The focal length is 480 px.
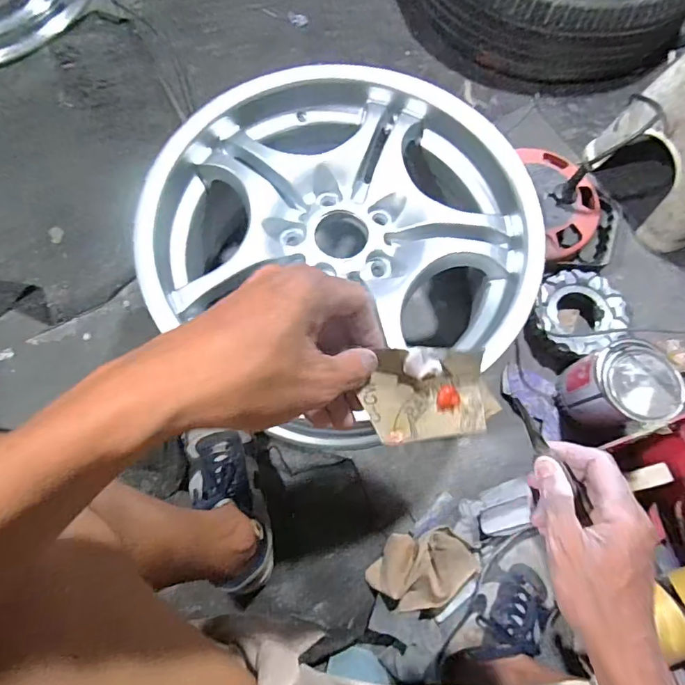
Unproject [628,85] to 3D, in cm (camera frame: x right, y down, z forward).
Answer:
(54.2, -48.6, 90.3)

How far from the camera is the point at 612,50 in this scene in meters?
0.82

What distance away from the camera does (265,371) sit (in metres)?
0.20

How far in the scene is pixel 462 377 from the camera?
0.30 m

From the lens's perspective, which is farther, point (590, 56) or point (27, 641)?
point (590, 56)

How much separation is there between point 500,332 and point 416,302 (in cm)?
24.5

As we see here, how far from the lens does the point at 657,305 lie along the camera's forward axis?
0.77 meters

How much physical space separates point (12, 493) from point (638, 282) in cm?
87.5

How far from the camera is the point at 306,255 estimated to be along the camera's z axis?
57.0cm

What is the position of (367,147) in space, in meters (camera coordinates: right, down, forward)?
(0.032, -0.245, 0.600)

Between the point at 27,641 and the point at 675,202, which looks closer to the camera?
the point at 27,641

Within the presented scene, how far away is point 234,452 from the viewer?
0.62 m

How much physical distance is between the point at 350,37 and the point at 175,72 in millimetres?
343

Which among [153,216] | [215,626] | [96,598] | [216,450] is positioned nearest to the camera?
[96,598]

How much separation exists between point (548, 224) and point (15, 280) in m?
0.84

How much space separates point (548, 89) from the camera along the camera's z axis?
0.88 meters

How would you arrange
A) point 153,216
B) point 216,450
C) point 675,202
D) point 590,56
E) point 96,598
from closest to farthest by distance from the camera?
point 96,598
point 153,216
point 216,450
point 675,202
point 590,56

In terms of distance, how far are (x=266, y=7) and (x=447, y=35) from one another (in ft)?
1.20

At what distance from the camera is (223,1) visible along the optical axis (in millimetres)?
960

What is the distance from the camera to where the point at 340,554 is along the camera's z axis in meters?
0.64

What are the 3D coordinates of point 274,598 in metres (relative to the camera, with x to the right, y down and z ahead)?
(-0.090, 0.341, 0.636)

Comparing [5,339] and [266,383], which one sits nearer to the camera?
[266,383]

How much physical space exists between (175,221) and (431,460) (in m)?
0.48
